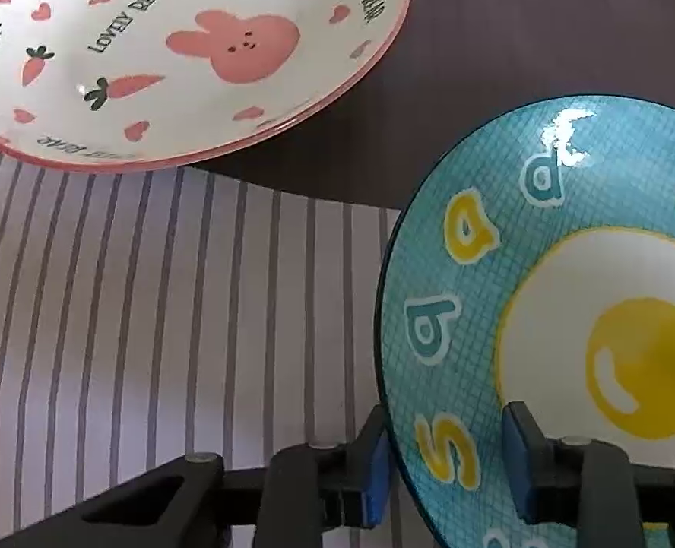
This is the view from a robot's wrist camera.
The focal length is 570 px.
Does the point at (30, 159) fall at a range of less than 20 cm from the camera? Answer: Yes
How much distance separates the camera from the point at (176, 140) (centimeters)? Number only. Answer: 19.2
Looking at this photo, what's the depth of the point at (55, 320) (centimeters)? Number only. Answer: 17.4
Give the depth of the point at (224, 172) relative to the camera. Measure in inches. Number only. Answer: 7.9
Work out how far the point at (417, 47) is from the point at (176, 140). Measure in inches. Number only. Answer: 4.3
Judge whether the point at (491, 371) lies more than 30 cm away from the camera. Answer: No
